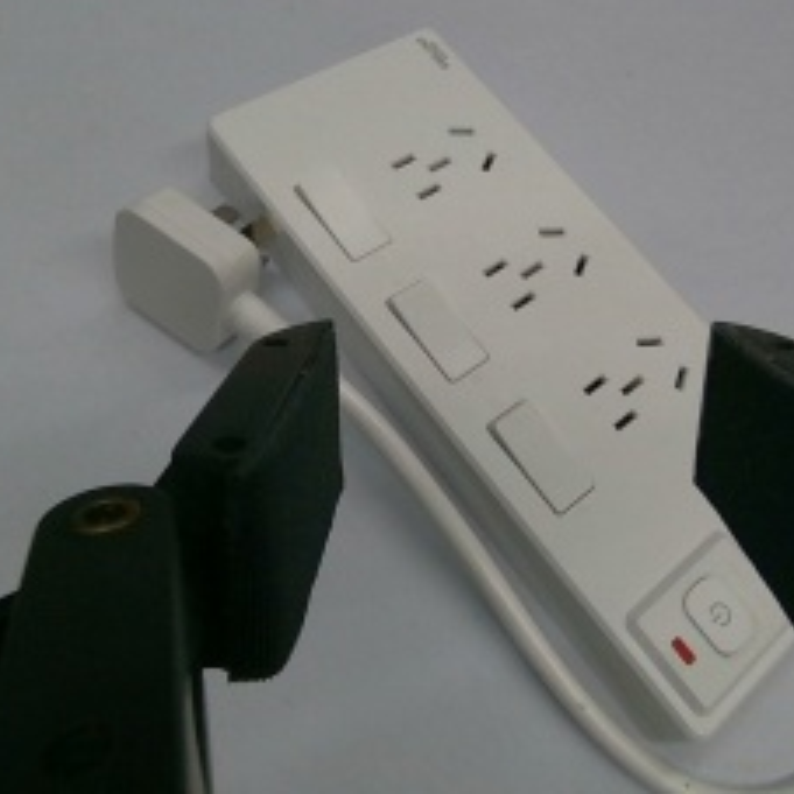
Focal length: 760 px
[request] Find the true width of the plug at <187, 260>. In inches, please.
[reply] 1.4 inches
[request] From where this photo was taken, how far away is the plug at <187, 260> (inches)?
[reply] 7.5 inches
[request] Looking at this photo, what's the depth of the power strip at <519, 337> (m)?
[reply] 0.212 metres
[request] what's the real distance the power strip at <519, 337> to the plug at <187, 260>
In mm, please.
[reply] 89 millimetres
